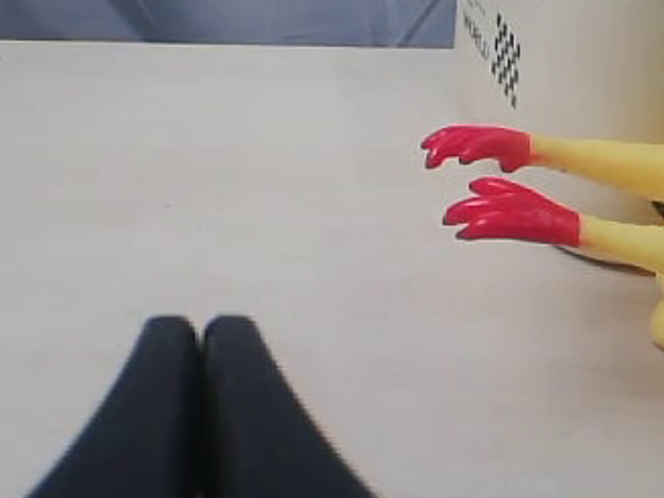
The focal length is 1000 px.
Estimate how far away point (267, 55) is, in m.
0.682
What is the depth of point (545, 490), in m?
0.353
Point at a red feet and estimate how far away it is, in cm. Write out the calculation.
Location: (508, 145)
Endpoints: (421, 145), (530, 151)
Size in pixels = √((530 − 421)² + (151 − 145)²) = 109 px
Actual size ≈ 4.2 cm
Distance = focal length × actual size / size in pixels = 1000 × 4.2 / 109 = 38.5 cm
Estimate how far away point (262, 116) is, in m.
0.601
